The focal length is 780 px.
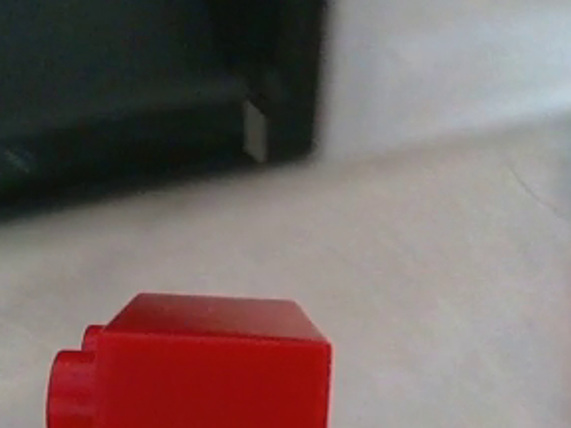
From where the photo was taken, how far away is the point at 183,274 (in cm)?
20.6

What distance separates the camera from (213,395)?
59 millimetres

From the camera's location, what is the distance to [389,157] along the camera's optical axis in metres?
0.22

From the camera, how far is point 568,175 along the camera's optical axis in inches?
9.26

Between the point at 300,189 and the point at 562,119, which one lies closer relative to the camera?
the point at 300,189

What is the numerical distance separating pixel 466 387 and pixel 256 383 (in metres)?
0.17

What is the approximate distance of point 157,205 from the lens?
8.12 inches

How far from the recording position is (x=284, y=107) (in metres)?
0.17

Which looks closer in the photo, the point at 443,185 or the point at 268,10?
the point at 268,10

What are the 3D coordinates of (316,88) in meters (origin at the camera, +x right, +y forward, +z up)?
(0.006, 0.174, 0.027)

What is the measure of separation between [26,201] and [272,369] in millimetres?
123

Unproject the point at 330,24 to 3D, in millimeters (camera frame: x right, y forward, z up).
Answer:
(8, 164, 38)

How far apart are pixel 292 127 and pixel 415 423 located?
9.1cm

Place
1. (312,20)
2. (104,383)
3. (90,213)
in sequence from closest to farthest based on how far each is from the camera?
(104,383) < (312,20) < (90,213)

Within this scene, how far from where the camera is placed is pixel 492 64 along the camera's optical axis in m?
0.19

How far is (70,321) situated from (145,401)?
0.478 feet

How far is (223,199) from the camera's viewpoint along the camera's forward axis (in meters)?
0.21

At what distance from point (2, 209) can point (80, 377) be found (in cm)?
11.4

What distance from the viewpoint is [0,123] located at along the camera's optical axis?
0.521 feet

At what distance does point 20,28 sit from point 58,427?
0.16 m

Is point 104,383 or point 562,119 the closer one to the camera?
point 104,383

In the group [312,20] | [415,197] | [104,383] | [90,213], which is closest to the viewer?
[104,383]

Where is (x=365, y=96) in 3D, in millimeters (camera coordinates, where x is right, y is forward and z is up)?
(17, 180, 26)
